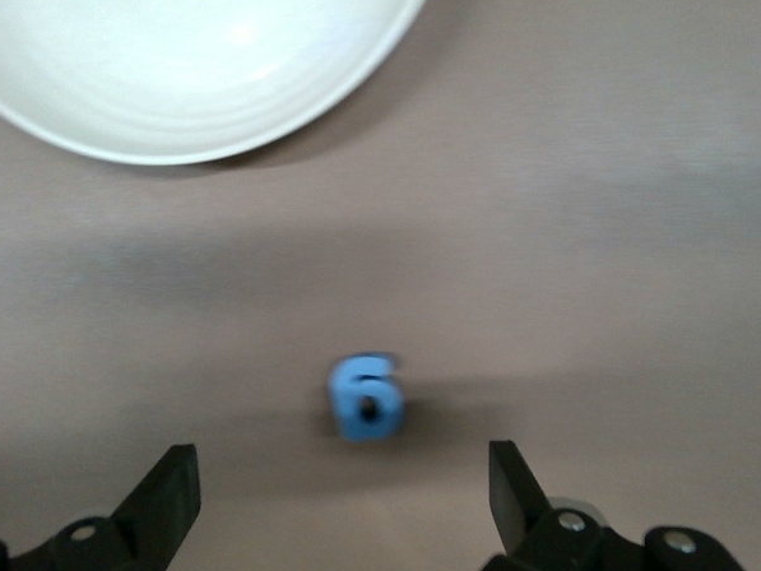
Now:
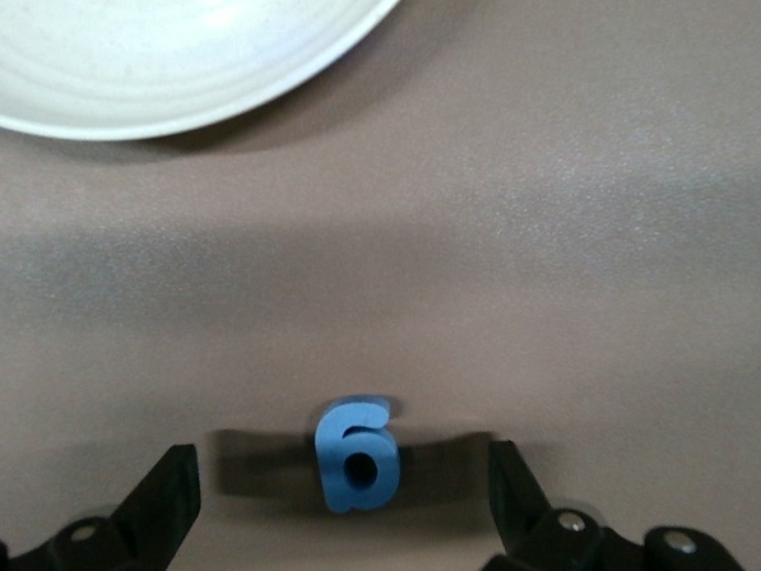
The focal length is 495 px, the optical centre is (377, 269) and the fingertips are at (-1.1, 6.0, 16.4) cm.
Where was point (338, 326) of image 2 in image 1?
[347, 301]
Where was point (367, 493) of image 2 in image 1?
[377, 427]
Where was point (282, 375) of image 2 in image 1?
[302, 337]
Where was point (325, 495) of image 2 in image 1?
[339, 428]
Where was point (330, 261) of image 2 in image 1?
[341, 251]
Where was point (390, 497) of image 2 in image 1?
[397, 430]
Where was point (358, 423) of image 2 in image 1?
[366, 373]
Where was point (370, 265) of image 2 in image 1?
[373, 253]
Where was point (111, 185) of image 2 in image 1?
[169, 196]
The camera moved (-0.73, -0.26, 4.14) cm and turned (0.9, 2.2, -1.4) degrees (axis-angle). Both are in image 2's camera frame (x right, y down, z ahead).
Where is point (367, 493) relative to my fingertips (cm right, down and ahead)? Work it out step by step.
Same point in image 1: (377, 427)
Lens distortion: small
With the camera's turn undone = (377, 427) rotated by (-0.9, -2.2, 1.4) degrees = (354, 435)
Disparity in y = 435 − 493 = -58 px
Pixels from centre = 435 − 269 = 166 px
Depth = (focal length × move down − pixels from centre × move ahead) ÷ disparity = (495 × (-0.26) − 166 × 4.14) ÷ (-58) = (-128.7 − 687.24) ÷ (-58) = -815.94 ÷ (-58) = 14.1 cm
Right of the camera = (x − centre x) × depth ÷ focal length = (367 − 377) × 14.1 ÷ 495 = -0.3 cm
Down from the camera = (y − centre y) × depth ÷ focal length = (493 − 269) × 14.1 ÷ 495 = 6.4 cm
From the fingertips = (right, down, depth) − fingertips = (-0.3, 6.4, 14.1) − (-1.1, 6.0, 16.4) = (0.8, 0.4, -2.3) cm
Between the fingers? yes
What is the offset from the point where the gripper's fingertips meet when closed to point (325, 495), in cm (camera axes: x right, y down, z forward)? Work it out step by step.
Same point in image 1: (339, 428)
Lens distortion: small
With the camera's turn undone = (339, 428) rotated by (-0.9, -2.2, 1.4) degrees = (316, 436)
Disparity in y = 436 − 495 = -59 px
Pixels from centre = 436 − 269 = 167 px
Depth = (focal length × move down − pixels from centre × move ahead) ÷ disparity = (495 × (-0.26) − 167 × 4.14) ÷ (-59) = (-128.7 − 691.38) ÷ (-59) = -820.08 ÷ (-59) = 13.9 cm
Right of the camera = (x − centre x) × depth ÷ focal length = (325 − 377) × 13.9 ÷ 495 = -1.5 cm
Down from the camera = (y − centre y) × depth ÷ focal length = (495 − 269) × 13.9 ÷ 495 = 6.3 cm
From the fingertips = (right, down, depth) − fingertips = (-1.5, 6.3, 13.9) − (-1.1, 6.0, 16.4) = (-0.4, 0.3, -2.5) cm
Between the fingers? maybe
